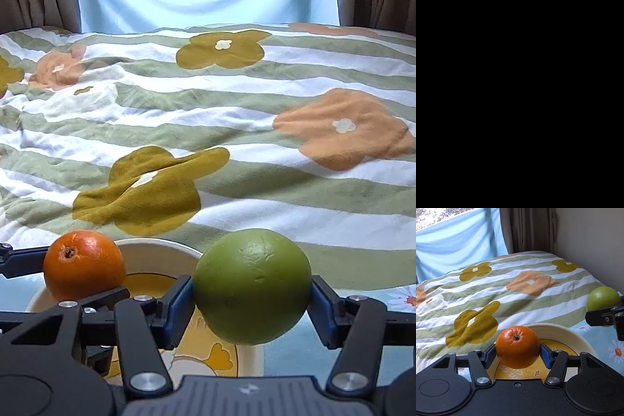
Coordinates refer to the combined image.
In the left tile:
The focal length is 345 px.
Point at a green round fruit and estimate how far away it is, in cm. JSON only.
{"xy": [251, 286], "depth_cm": 11.7}
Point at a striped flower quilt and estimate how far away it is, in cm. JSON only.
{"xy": [244, 125], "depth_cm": 70.9}
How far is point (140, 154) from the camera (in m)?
0.681
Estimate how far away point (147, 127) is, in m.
0.742
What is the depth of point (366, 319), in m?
0.085
